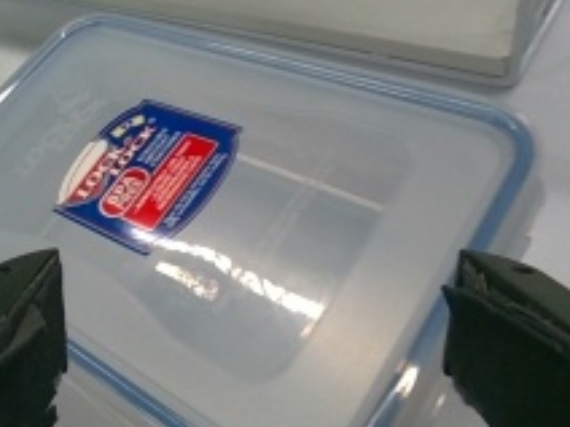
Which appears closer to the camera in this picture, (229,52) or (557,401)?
(557,401)

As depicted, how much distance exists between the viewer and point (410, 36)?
0.897 ft

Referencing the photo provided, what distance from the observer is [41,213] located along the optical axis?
180 millimetres

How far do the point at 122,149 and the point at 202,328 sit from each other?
73 mm

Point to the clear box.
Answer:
[216, 243]

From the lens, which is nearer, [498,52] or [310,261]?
[310,261]

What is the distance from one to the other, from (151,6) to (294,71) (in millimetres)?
181

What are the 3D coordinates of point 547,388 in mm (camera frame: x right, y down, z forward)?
(33, 22, 78)

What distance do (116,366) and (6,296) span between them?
7.2 centimetres

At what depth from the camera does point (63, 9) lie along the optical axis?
14.94 inches

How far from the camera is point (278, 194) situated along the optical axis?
0.541 ft

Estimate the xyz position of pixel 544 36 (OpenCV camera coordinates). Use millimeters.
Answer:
(112, -77, 278)

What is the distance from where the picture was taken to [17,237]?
0.177 meters

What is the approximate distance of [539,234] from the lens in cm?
22.4

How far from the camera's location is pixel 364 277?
0.147 m

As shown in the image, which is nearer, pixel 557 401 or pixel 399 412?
pixel 557 401

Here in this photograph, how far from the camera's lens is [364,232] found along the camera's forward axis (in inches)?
6.06

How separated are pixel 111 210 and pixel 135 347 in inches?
1.85
